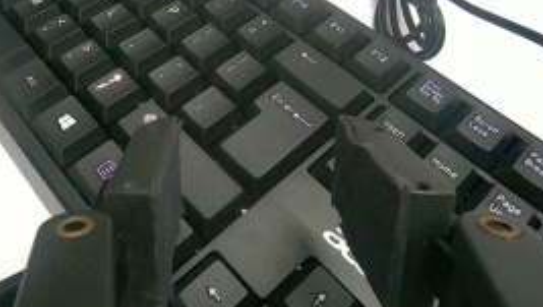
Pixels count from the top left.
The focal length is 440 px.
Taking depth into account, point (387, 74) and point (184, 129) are 7.3 cm apart.
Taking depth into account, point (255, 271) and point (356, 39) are 9.4 cm apart.
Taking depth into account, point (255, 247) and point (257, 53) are 7.1 cm apart.
